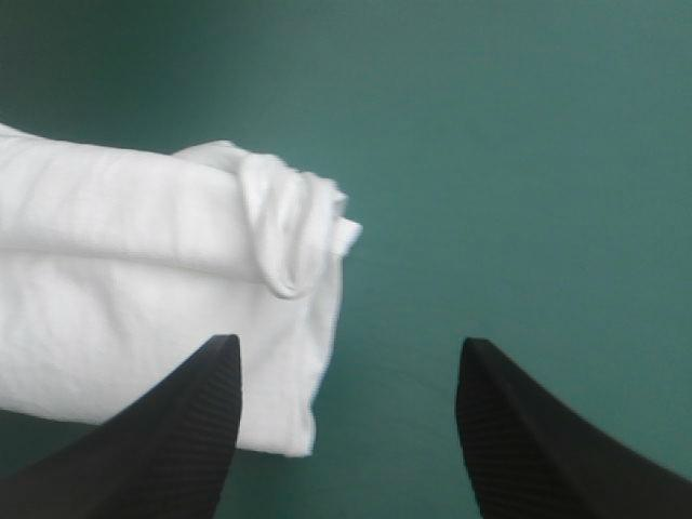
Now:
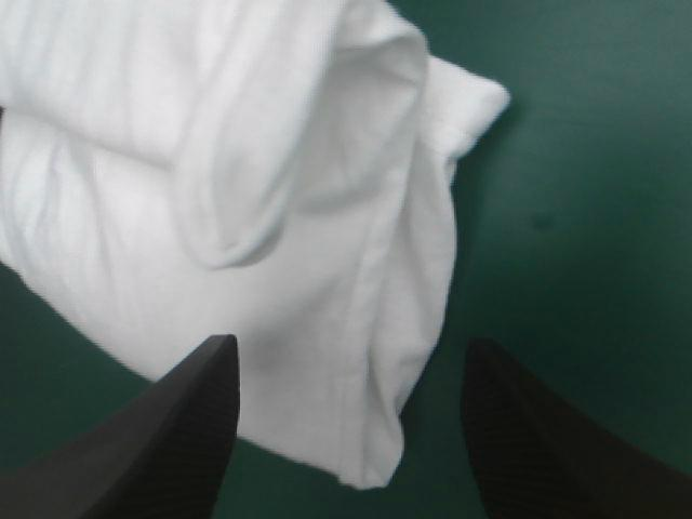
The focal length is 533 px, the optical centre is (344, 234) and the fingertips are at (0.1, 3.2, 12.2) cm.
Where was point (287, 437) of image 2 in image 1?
[256, 430]
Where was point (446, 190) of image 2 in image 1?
[338, 273]
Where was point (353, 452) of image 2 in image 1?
[295, 431]
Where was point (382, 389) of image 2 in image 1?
[303, 394]
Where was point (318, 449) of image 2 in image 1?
[274, 433]
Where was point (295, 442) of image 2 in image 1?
[261, 432]
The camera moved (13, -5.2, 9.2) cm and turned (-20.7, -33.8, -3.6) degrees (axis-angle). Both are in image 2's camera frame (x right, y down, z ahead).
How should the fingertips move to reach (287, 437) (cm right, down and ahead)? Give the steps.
Match in image 1: (256, 430)
Lens distortion: small
Without the rotation = (256, 430) rotated by (20.7, 33.8, 3.6) degrees = (578, 235)
Disparity in x = 578 - 287 = 291 px
Pixels from centre = 578 - 344 = 234 px
Depth = (focal length * move right - pixels from centre * move ahead) / disparity = (533 * 13 - 234 * 9.2) / 291 = (6929 - 2152.8) / 291 = 4776.2 / 291 = 16.4 cm
Right of the camera = (x - centre x) * depth / focal length = (287 - 344) * 16.4 / 533 = -1.8 cm
Down from the camera = (y - centre y) * depth / focal length = (437 - 234) * 16.4 / 533 = 6.2 cm
Offset = (right, down, depth) - fingertips = (-1.8, 6.2, 16.4) - (0.1, 3.2, 12.2) = (-1.9, 3.0, 4.2) cm
Between the fingers? no
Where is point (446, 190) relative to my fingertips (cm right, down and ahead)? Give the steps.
Match in image 1: (338, 273)
Lens distortion: small
Without the rotation = (338, 273) rotated by (20.7, 33.8, 3.6) degrees = (709, 69)
Disparity in x = 709 - 446 = 263 px
Pixels from centre = 709 - 344 = 365 px
Depth = (focal length * move right - pixels from centre * move ahead) / disparity = (533 * 13 - 365 * 9.2) / 263 = (6929 - 3358) / 263 = 3571 / 263 = 13.6 cm
Right of the camera = (x - centre x) * depth / focal length = (446 - 344) * 13.6 / 533 = 2.6 cm
Down from the camera = (y - centre y) * depth / focal length = (190 - 234) * 13.6 / 533 = -1.1 cm
Offset = (right, down, depth) - fingertips = (2.6, -1.1, 13.6) - (0.1, 3.2, 12.2) = (2.5, -4.3, 1.4) cm
Between the fingers? no
